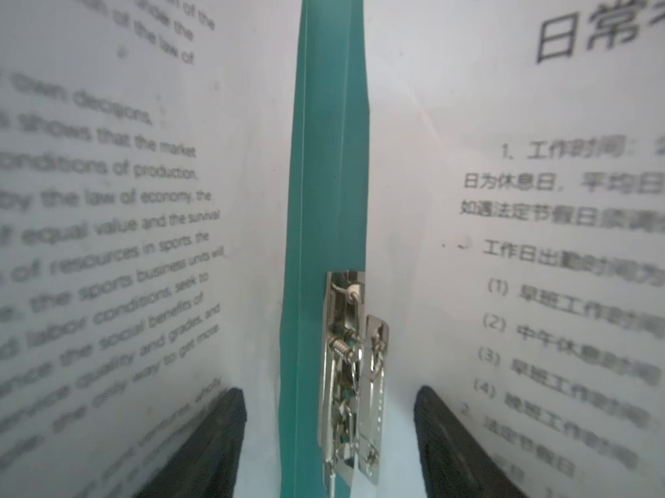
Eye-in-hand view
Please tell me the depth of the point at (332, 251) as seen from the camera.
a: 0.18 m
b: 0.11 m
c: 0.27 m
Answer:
b
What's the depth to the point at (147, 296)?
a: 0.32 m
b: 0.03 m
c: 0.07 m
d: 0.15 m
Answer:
c
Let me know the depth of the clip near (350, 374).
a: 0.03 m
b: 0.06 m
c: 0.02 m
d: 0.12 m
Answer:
d
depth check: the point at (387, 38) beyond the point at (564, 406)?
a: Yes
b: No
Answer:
a
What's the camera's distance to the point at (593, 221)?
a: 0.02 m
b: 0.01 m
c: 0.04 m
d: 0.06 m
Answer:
d
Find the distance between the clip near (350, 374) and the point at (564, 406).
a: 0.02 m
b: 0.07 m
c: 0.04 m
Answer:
b
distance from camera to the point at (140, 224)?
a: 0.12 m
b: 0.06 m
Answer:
b
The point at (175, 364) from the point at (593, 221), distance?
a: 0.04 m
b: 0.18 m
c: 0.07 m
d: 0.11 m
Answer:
d
